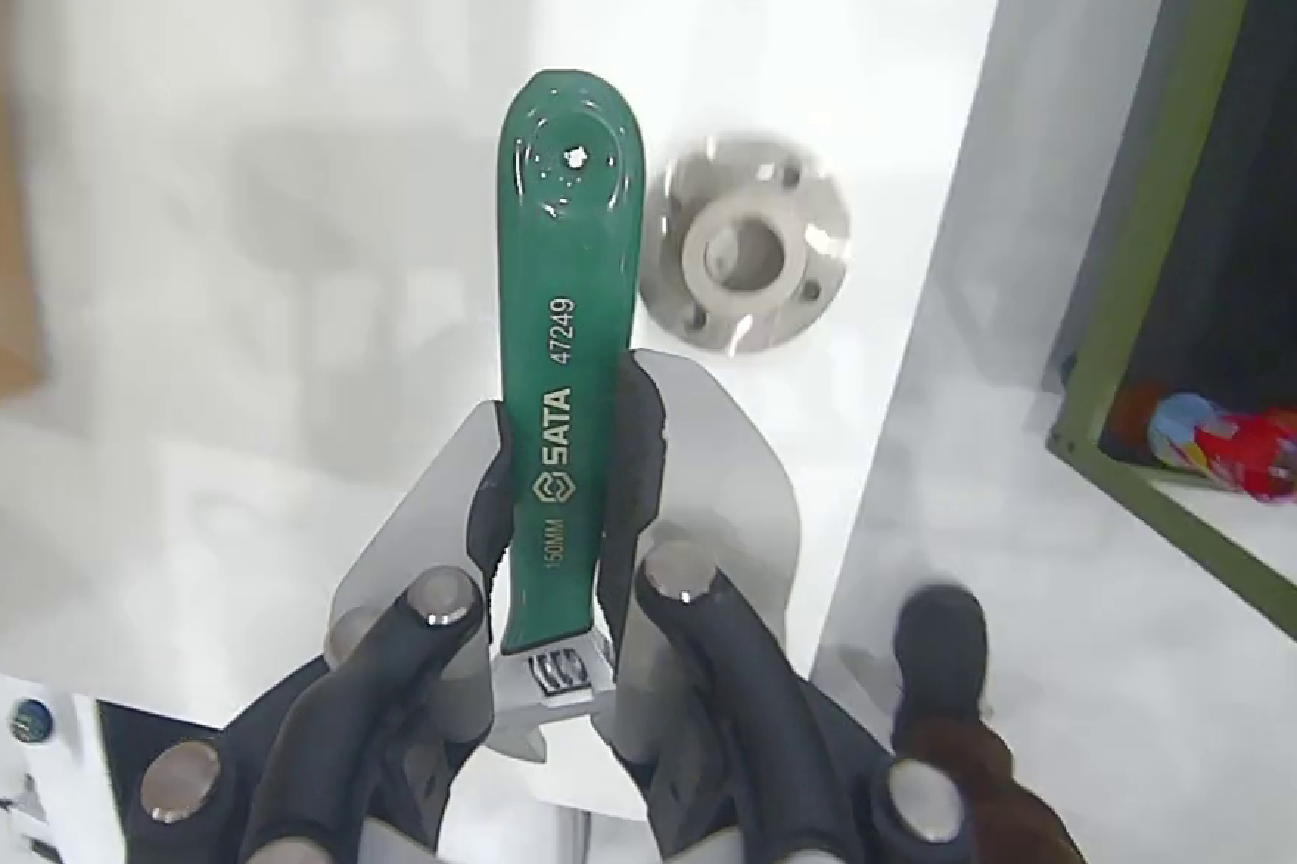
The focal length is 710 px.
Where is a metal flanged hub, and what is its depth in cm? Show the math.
Location: (749, 229)
Endpoints: (736, 352), (755, 138)
Size in pixels = sqrt((755 - 736)**2 + (352 - 138)**2) = 215 px
Real size ~ 5.5 cm
Distance from the camera = focal length * real size / size in pixels = 710 * 5.5 / 215 = 18.2 cm
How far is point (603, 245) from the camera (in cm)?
11.0
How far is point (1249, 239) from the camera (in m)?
0.571
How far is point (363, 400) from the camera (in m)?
0.224
